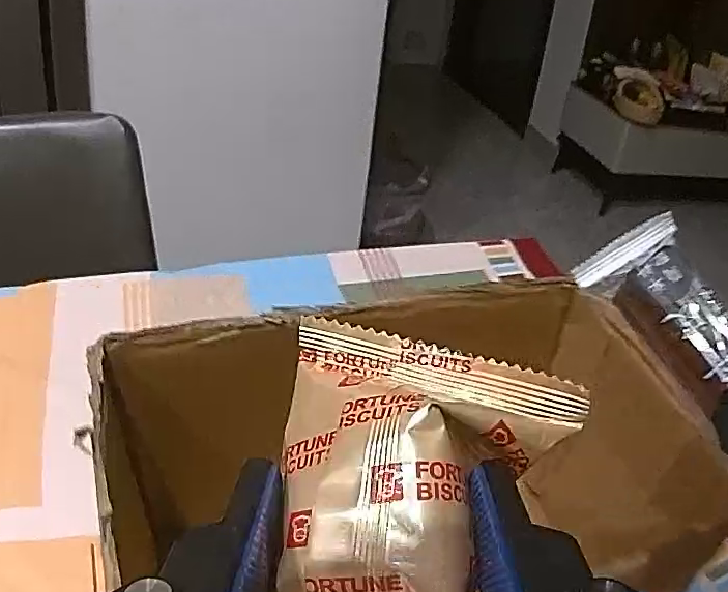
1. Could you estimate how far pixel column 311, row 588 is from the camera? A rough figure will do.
Roughly 10 cm from the viewpoint.
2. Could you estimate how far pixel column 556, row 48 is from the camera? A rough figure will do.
Roughly 244 cm from the viewpoint.
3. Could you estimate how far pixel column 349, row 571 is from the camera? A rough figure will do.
Roughly 10 cm from the viewpoint.
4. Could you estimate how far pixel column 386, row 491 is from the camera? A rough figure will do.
Roughly 10 cm from the viewpoint.
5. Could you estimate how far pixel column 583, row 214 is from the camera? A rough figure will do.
Roughly 225 cm from the viewpoint.
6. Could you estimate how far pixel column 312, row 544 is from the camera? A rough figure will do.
Roughly 10 cm from the viewpoint.
